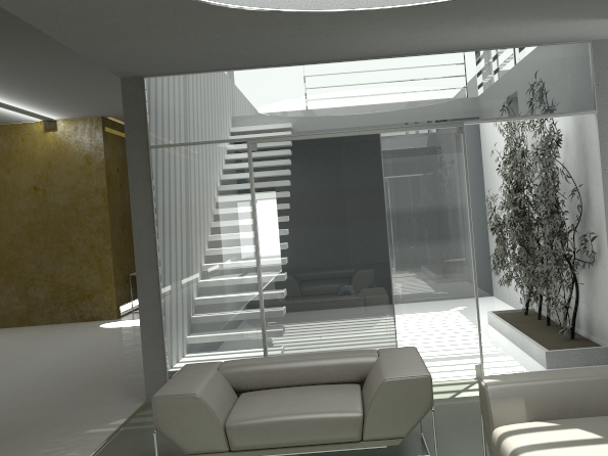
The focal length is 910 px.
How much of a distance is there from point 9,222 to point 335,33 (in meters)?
9.98

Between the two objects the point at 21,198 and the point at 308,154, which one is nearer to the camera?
the point at 308,154

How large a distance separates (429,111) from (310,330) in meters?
2.05

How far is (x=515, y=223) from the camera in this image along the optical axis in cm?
892

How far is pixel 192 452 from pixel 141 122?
351 cm

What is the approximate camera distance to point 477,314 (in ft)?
24.2

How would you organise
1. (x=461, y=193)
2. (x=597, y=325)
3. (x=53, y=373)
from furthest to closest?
1. (x=53, y=373)
2. (x=597, y=325)
3. (x=461, y=193)

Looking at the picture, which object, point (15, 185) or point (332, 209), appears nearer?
point (332, 209)

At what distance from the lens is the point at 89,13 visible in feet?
17.1

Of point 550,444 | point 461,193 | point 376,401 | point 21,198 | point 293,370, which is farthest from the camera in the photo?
point 21,198

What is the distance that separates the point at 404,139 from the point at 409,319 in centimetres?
148

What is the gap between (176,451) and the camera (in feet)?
19.4

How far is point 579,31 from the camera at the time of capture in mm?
6921

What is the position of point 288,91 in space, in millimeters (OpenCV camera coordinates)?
(-126, -1129, 7480)

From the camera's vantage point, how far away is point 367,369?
215 inches

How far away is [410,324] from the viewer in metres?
7.43

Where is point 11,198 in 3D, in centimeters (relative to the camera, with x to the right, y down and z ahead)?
(-473, -48, 1484)

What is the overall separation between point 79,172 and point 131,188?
7.58m

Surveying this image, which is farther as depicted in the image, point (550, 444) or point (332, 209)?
point (332, 209)

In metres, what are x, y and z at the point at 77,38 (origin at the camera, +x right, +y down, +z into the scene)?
(-1.46, -1.22, 5.85)

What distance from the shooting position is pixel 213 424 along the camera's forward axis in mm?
4774

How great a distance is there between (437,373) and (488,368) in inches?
24.7

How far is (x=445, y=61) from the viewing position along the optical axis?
7.42m
